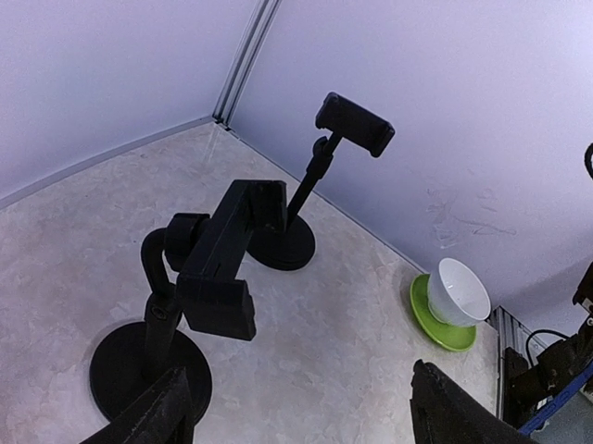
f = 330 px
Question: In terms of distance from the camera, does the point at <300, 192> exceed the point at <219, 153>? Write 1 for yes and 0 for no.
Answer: 0

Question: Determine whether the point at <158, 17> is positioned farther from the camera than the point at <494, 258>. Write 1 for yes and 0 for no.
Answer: 0

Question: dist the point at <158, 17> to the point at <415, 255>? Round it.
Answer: Straight-line distance, the point at <158, 17> to the point at <415, 255>: 25 in.

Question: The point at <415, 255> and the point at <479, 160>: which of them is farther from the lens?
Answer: Of the point at <415, 255> and the point at <479, 160>, the one farther from the camera is the point at <415, 255>.

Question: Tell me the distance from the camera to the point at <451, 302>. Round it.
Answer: Measured from the camera, the point at <451, 302> is 17 in away.

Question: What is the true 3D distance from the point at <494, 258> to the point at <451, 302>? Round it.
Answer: The vector from the point at <494, 258> to the point at <451, 302> has a length of 9 in.

